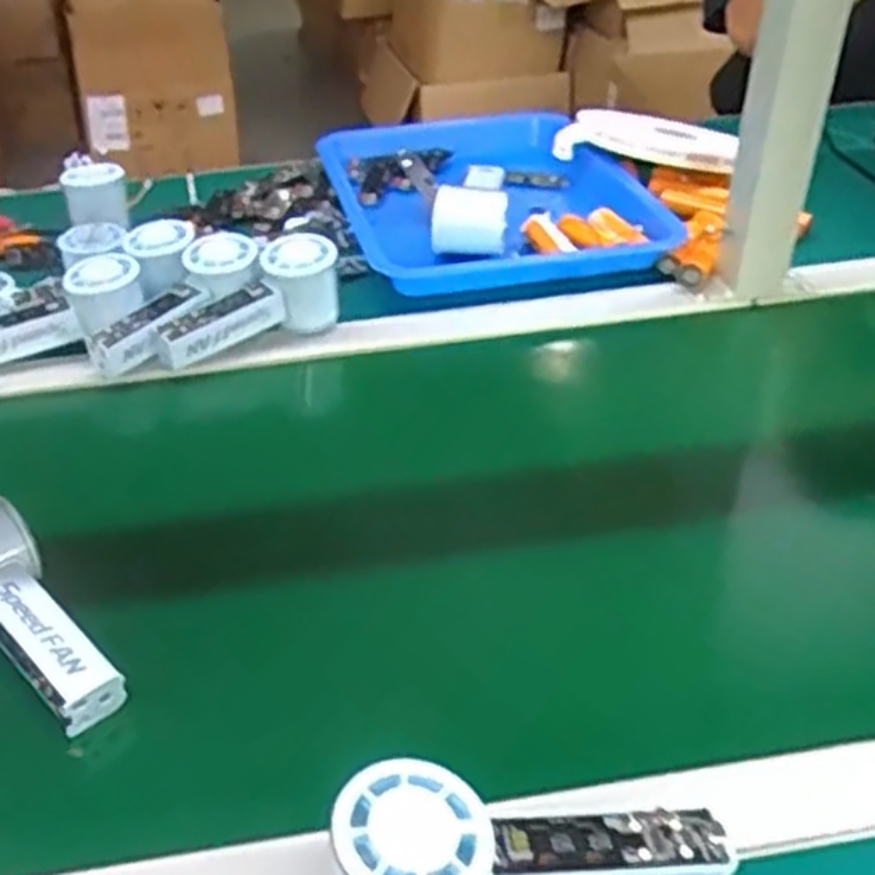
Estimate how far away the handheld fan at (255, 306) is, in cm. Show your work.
Edge pixels: (158, 330), (337, 282)
Physical span ≈ 14.3 cm
Span in the image = √((337 − 158)² + (330 − 282)²) = 185 px
Focal length ≈ 1050 px
Distance = focal length × physical span ÷ span in the image = 1050 × 14.3 ÷ 185 = 81.2 cm
